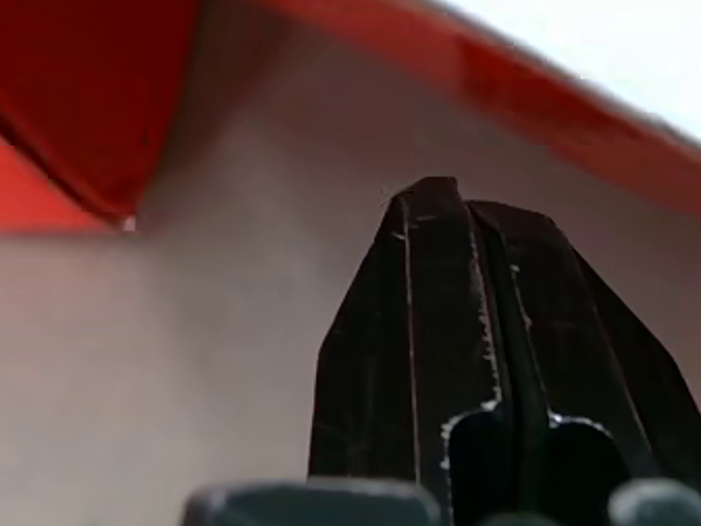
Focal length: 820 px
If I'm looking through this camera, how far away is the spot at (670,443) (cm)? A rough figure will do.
6
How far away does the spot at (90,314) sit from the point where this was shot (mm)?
107
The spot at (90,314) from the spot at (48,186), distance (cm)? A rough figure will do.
2
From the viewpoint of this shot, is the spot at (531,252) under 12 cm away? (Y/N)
Y
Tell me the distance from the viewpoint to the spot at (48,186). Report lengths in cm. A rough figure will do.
10
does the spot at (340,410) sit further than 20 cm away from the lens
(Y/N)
N
